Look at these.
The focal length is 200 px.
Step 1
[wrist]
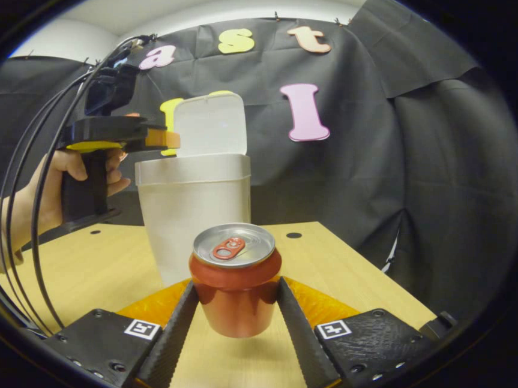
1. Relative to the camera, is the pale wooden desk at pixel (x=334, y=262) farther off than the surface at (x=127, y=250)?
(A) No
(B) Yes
A
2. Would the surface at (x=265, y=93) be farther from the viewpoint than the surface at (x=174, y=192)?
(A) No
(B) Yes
B
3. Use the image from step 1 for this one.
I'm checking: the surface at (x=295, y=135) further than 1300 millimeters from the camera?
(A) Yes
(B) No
B
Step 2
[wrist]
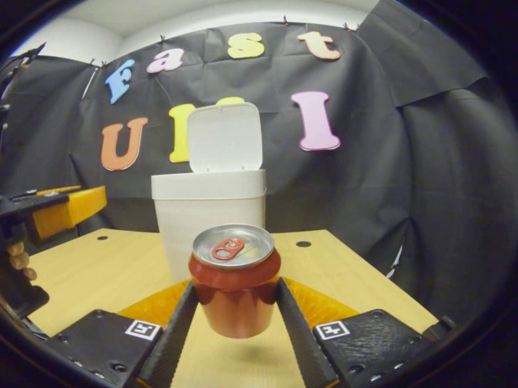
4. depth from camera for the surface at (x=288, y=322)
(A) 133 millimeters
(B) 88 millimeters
B
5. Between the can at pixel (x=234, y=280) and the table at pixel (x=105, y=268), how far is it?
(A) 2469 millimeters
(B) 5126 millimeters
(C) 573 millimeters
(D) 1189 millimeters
C
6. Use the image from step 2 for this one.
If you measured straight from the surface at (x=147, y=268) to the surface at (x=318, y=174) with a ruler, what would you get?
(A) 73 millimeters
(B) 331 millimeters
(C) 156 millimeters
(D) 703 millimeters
D
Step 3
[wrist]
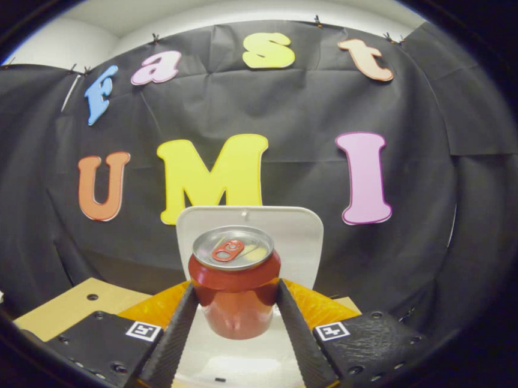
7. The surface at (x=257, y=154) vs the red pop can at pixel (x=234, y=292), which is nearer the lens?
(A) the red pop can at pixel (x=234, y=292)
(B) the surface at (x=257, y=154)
A
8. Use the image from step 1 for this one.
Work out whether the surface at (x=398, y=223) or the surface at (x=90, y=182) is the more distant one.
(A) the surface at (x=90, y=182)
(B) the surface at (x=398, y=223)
B
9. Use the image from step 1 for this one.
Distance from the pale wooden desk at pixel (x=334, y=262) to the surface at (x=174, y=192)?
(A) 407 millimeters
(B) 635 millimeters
A
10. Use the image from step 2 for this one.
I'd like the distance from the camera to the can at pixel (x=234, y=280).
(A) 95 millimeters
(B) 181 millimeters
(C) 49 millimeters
A
